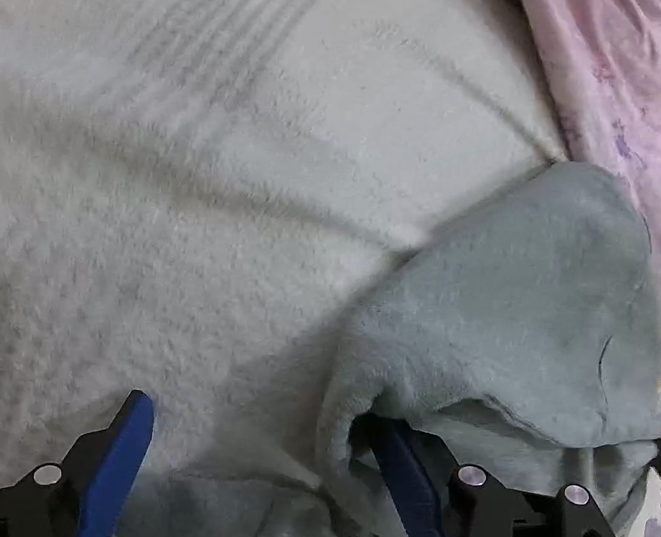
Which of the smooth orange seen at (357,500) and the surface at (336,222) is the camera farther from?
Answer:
Not in the image.
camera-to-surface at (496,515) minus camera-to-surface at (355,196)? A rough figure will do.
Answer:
-8 cm.
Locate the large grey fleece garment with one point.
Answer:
(502,327)
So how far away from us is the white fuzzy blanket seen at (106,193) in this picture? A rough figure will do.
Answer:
10 cm.
